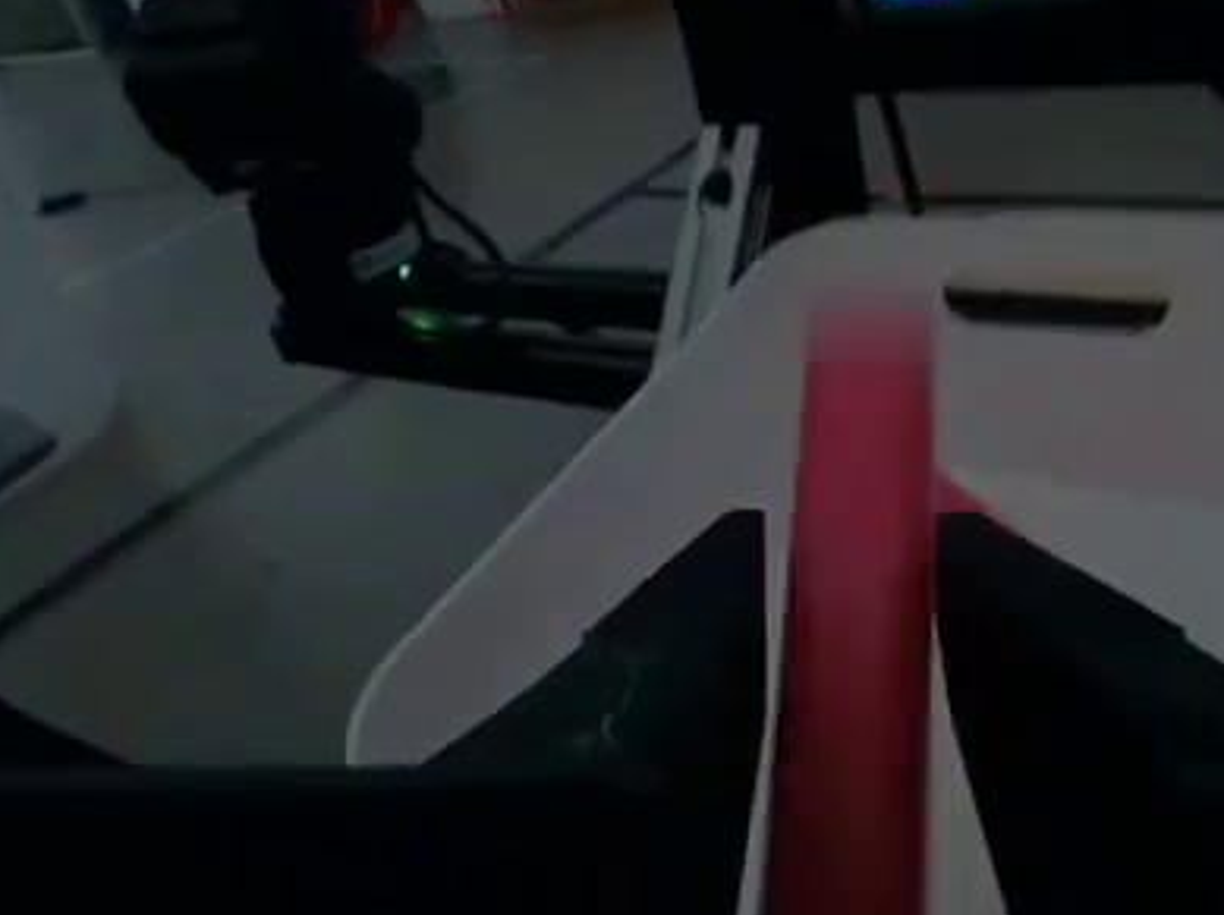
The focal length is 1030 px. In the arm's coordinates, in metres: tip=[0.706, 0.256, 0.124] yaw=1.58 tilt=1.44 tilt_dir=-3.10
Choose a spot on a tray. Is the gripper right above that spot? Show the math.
Tray: at (1162, 438)
Spot straight below the gripper: below the picture
Gap right in the picture ≈ 0.073 m
Gap up in the picture ≈ 0.127 m
Picture right, in the arm's axes = (cos(yaw), sin(yaw)) = (cos(1.58), sin(1.58)) = (-0.009, 1.000)
Picture up, in the arm's axes = (-sin(yaw), cos(yaw)) = (-1.000, -0.009)
Move = gap right * picture right + gap up * picture up = 0.073 * (-0.009, 1.000) + 0.127 * (-1.000, -0.009) = (-0.128, 0.072) m
Target = tip + move = (0.706, 0.256) + (-0.128, 0.072) = (0.578, 0.328) m
Distance to move = sqrt((-0.128)^2 + 0.072^2) = 0.147 m
Lined up (within 0.02 m)? 0.147 >= 0.02, so no
